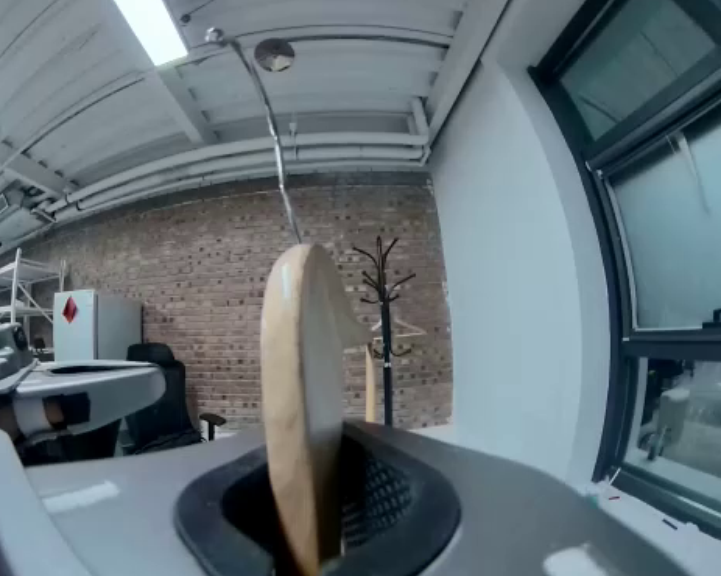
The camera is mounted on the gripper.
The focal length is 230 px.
<question>How much farther from the camera is the point at (x=235, y=262) than the coat rack near (x=382, y=318)? (in meters) Answer in a sentence.</question>
<answer>The point at (x=235, y=262) is 0.34 meters farther back.</answer>
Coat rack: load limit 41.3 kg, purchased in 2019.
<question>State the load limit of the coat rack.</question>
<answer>41.3 kg</answer>
<question>What is the distance between the camera and the point at (x=385, y=184)? (in meters) Tell me briefly.</question>
<answer>Estimated at 1.93 meters.</answer>
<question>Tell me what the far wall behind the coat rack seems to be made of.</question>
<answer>Brick</answer>
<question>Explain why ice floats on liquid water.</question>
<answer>Ice floats because it is less dense than liquid water.</answer>
<question>how far between the coat rack near (x=382, y=318) and the point at (x=385, y=184)
(in meters) Tell me briefly.</question>
<answer>Roughly 1.20 meters.</answer>
<question>How far does the camera sit from the point at (x=128, y=161)? (in meters) Tell me briefly.</question>
<answer>Looks like 1.44 meters.</answer>
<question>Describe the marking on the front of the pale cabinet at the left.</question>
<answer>It has a red diamond-shaped marking on it.</answer>
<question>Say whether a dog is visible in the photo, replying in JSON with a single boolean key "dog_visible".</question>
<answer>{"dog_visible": false}</answer>
